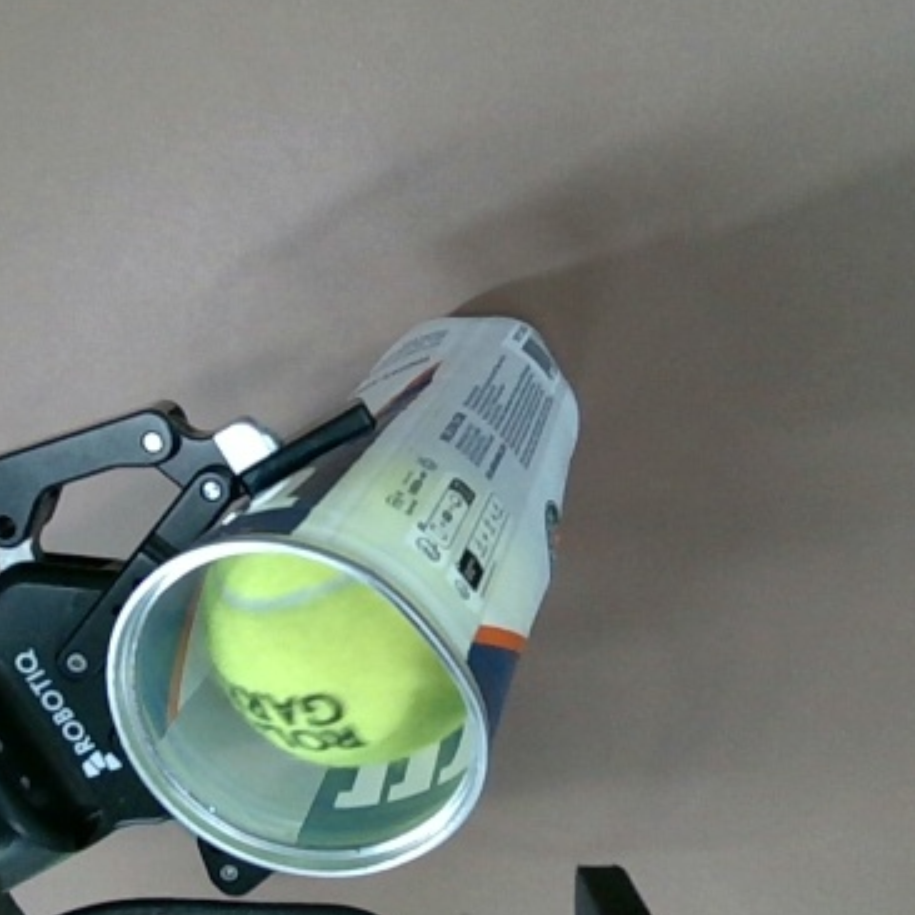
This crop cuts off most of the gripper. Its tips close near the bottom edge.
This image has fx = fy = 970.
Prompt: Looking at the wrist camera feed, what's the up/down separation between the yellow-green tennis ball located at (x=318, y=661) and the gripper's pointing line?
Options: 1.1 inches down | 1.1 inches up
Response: 1.1 inches up

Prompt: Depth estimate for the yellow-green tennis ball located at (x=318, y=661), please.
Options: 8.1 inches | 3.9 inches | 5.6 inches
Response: 8.1 inches

